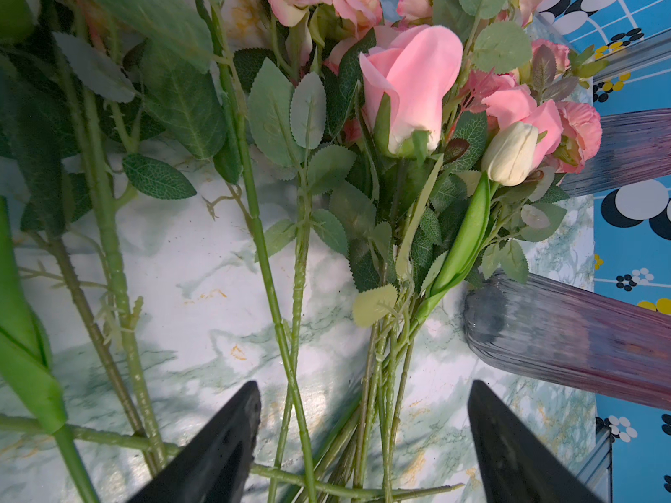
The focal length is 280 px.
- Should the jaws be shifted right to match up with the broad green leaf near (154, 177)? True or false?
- false
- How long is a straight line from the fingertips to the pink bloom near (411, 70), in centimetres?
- 14.6cm
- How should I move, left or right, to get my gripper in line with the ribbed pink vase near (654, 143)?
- right
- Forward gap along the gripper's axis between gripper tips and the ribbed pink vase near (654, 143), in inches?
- 10.9in
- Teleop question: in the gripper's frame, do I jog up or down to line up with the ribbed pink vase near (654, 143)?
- up
